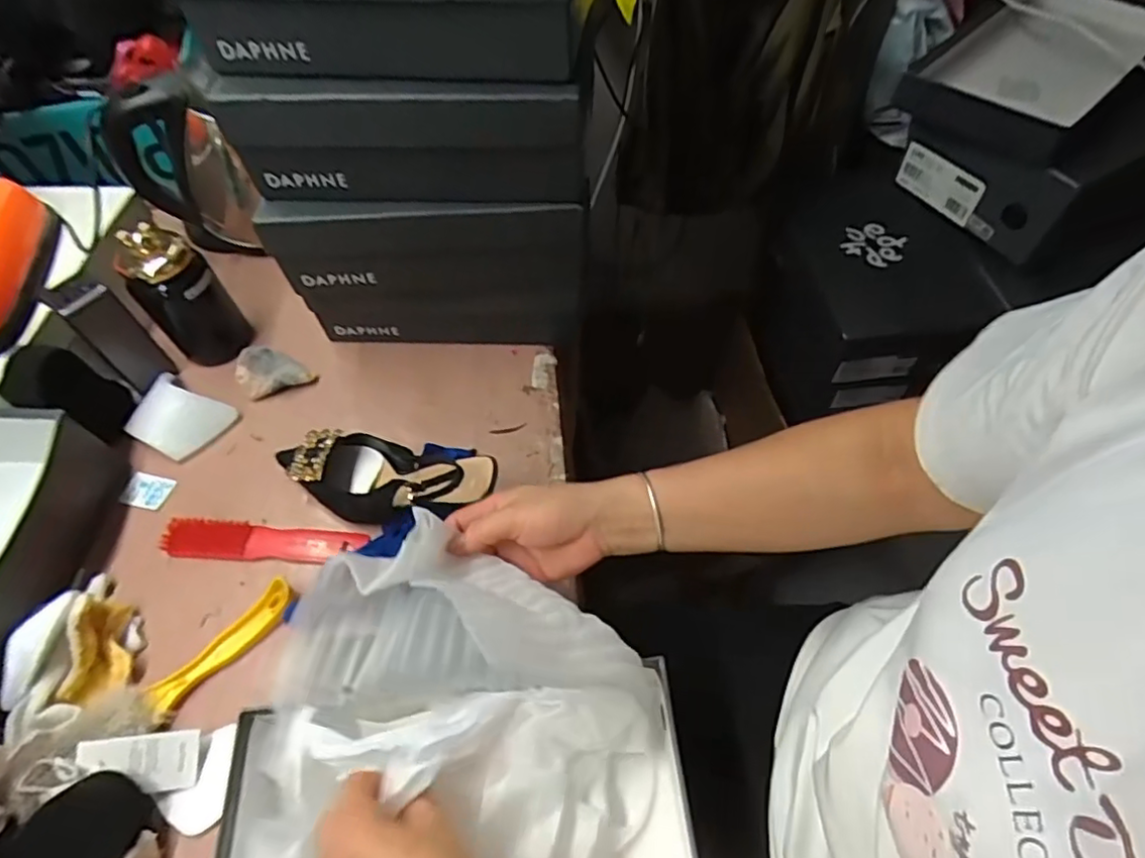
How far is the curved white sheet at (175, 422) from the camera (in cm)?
65.4
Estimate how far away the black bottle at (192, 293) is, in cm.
65.9
